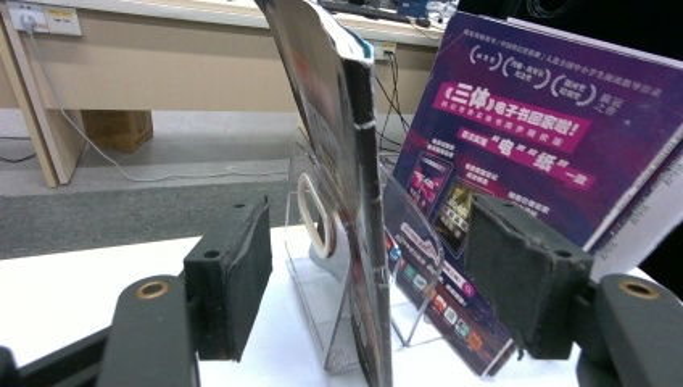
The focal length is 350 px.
Where along the depth axis is the purple book near column 524, row 152, counting from the camera? Maybe 25.9 cm.
Where along the depth axis is the spot at pixel column 82, row 210, counting from the camera? Maybe 130.0 cm.
Where along the depth axis is the spot at pixel column 416, row 136, counting from the camera? Maybe 34.8 cm.
Where along the depth axis is the spot at pixel column 614, row 145, counting from the camera? Maybe 21.1 cm.
Where along the depth axis is the spot at pixel column 195, row 157, counting from the camera? Maybe 174.9 cm.
Where along the depth axis is the spot at pixel column 232, row 170, counting from the camera? Maybe 171.5 cm.
